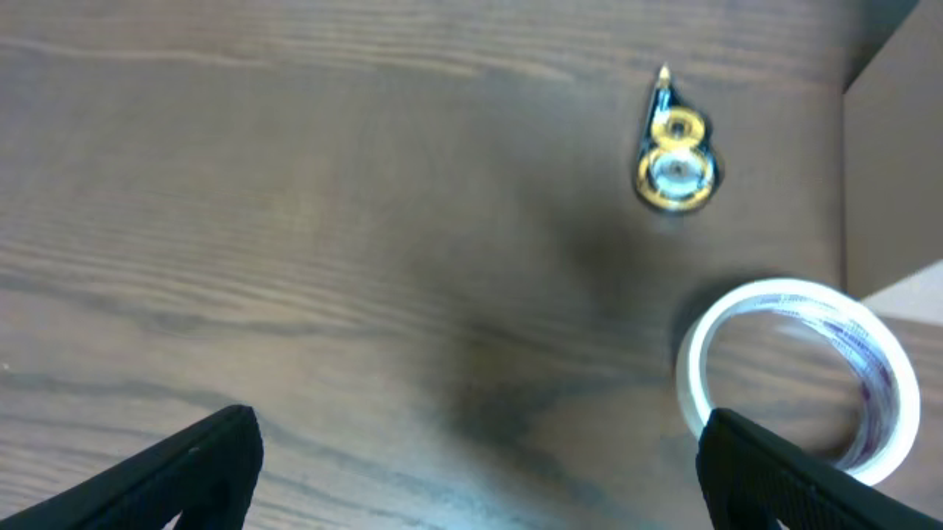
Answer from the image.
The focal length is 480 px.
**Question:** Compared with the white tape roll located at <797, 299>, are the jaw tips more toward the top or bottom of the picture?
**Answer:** bottom

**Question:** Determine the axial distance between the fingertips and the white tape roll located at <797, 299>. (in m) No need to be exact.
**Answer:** 0.12

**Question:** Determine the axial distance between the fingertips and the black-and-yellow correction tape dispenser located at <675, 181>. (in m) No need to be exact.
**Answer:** 0.18

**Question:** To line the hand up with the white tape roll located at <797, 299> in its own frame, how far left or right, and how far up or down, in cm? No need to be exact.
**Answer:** right by 15; down by 4

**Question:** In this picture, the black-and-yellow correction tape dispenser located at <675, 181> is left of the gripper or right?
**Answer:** right

